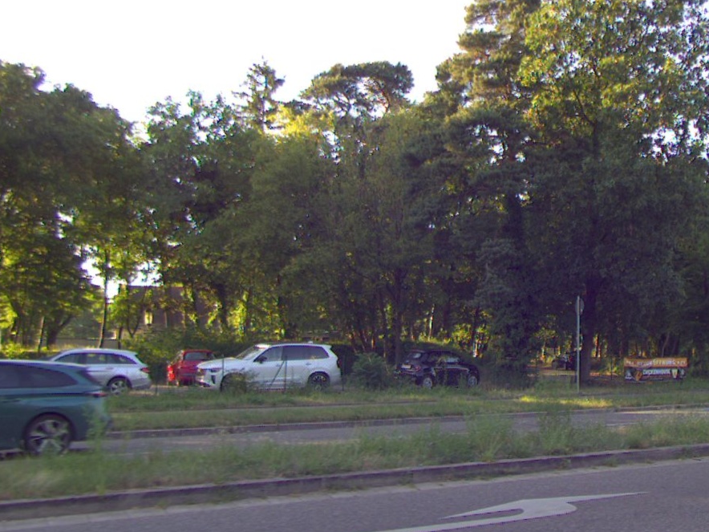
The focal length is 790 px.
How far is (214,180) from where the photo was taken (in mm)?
39865

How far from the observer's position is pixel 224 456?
26.9 ft

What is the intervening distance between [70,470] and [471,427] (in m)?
4.58

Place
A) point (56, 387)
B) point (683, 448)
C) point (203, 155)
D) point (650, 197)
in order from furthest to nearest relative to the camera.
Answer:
point (203, 155) → point (650, 197) → point (56, 387) → point (683, 448)

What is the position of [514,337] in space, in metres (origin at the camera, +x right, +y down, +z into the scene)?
(6.37, 2.70, 30.72)

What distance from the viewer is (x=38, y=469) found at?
719 centimetres

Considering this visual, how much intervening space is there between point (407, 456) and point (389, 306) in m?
29.9

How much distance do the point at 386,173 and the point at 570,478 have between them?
26.9m

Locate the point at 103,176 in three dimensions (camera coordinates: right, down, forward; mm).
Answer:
(-13294, -4537, 44879)

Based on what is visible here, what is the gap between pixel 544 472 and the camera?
8206mm

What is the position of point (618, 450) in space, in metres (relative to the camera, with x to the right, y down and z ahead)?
(3.24, 2.17, 9.25)

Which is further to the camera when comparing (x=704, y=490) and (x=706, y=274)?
(x=706, y=274)

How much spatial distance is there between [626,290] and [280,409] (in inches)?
751

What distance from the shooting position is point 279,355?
1060 inches

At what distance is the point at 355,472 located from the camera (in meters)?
7.94

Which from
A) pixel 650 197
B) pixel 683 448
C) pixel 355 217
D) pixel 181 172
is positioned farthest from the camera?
pixel 181 172

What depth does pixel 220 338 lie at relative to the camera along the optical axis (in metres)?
38.8

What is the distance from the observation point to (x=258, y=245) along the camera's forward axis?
35.1 m

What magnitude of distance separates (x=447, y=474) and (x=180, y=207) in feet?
120

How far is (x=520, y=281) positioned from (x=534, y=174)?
4.30 meters

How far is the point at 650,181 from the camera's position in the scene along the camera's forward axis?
87.2 feet

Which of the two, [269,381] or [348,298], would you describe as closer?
[269,381]

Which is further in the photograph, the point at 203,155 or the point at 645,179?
the point at 203,155
